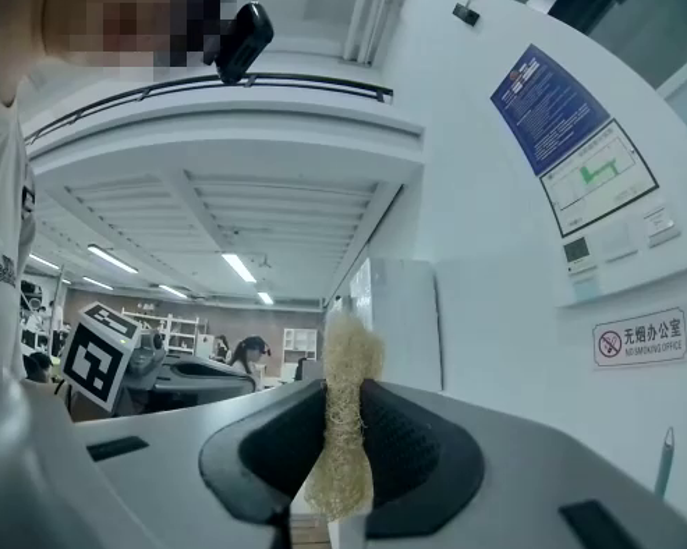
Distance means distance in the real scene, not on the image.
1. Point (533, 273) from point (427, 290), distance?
about 21.2 inches
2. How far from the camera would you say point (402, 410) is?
about 2.9 inches
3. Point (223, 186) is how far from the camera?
about 70.1 inches
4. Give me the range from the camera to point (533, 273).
about 21.1 inches
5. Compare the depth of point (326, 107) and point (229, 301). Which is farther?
point (229, 301)
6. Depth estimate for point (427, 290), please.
about 41.0 inches
